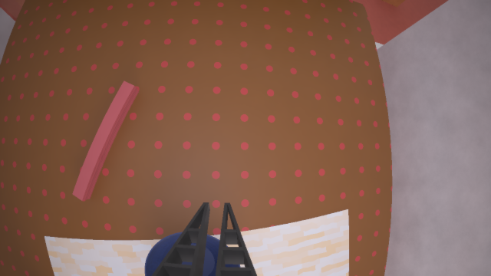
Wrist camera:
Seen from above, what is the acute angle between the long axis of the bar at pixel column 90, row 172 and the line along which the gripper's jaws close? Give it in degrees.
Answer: 65
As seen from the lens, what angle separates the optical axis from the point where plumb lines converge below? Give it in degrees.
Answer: 12
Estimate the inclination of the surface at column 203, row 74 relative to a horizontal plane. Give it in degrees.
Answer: 0
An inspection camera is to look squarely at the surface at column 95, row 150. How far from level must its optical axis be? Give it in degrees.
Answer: 90
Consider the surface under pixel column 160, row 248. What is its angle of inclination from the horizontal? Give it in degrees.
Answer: 59
